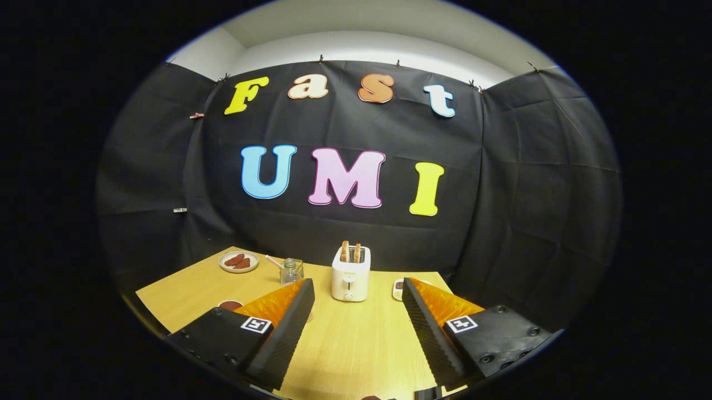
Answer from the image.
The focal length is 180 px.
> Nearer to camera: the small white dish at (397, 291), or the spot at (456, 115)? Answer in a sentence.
The closer one is the small white dish at (397, 291).
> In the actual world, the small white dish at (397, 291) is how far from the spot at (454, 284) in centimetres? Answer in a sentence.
My estimate is 59.1 centimeters.
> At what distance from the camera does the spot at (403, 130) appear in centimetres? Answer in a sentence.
The depth is 84.7 centimeters.
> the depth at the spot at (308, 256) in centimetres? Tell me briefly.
Roughly 88.0 centimeters from the viewpoint.
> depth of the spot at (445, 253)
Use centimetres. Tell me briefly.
90.3 centimeters from the camera.
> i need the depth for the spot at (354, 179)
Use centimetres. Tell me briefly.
Roughly 85.4 centimeters from the viewpoint.
